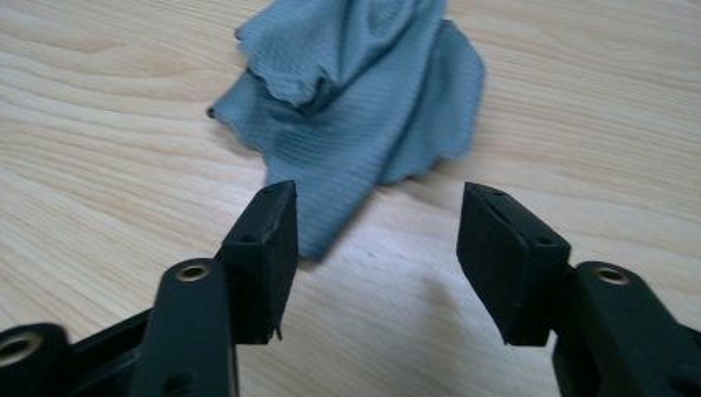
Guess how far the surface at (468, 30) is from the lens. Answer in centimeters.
The surface at (468, 30) appears at a camera distance of 19.2 cm.
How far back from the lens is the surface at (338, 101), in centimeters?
The surface at (338, 101) lies at roughly 14.8 cm from the camera.
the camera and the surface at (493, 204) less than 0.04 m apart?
No.
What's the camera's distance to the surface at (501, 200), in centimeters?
Measured from the camera, the surface at (501, 200) is 8.6 cm away.
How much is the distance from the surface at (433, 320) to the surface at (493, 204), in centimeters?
Straight-line distance, the surface at (433, 320) to the surface at (493, 204): 4.6 cm.
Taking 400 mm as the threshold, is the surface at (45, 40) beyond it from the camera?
No.
